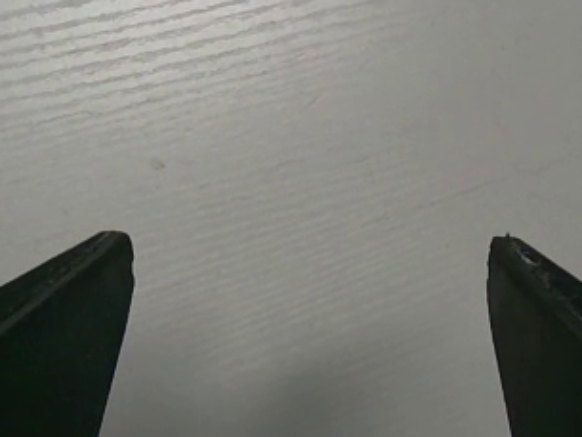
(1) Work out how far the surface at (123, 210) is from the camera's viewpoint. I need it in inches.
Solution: 9.6 in
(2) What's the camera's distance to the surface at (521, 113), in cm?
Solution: 26.4 cm
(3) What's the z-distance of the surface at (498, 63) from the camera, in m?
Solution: 0.263 m
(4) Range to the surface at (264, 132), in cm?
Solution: 25.0 cm
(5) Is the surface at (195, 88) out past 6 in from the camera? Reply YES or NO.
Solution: YES
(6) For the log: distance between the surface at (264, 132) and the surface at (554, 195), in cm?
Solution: 10.8 cm
